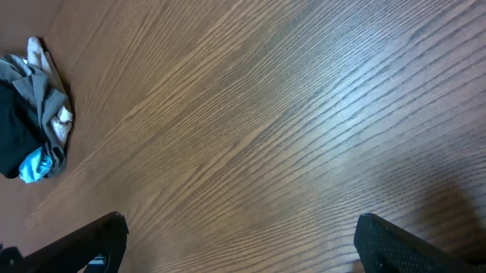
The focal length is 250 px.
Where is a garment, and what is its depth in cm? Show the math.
Pixel: (36, 165)
Edges: (27, 156), (45, 174)
Span in pixels = √((45 - 27)² + (174 - 156)²) = 25 px
Real span ≈ 5.7 cm
Depth = focal length · real span / span in pixels = 250 · 5.7 / 25 = 57.0 cm
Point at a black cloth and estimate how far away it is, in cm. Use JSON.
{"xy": [20, 135], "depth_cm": 53.5}
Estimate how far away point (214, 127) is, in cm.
36.5
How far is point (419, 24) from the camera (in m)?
0.227
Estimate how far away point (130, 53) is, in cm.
46.6
